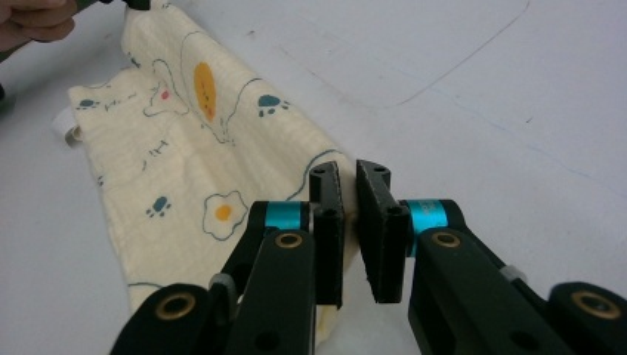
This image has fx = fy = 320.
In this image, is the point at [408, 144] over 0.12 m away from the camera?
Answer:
yes
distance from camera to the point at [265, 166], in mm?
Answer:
roughly 166 mm
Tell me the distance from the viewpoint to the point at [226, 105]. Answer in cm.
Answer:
roughly 19.2 cm
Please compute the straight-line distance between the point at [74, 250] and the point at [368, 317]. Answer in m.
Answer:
roughly 0.184 m
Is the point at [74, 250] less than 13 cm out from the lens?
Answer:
no
